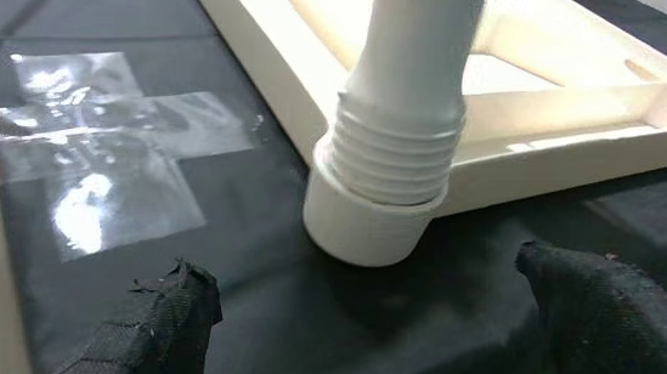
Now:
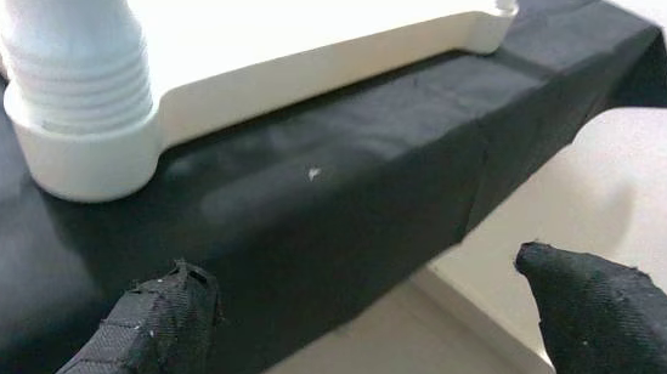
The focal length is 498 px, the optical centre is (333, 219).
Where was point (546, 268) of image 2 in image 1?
on the gripper
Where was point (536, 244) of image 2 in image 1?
on the gripper
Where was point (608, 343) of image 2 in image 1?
on the gripper
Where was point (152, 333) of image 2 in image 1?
on the gripper
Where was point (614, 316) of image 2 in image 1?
on the gripper
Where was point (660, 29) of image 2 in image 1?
out of view
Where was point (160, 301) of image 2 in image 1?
on the gripper
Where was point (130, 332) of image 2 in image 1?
on the gripper
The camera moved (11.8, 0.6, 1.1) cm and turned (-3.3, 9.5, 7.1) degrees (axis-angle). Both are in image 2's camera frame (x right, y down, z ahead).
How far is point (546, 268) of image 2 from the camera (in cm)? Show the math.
In image 1: it moves with the camera, so can't triangulate
Depth: about 9.6 cm
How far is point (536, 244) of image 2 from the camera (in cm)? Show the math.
In image 1: it moves with the camera, so can't triangulate
Depth: about 10.4 cm
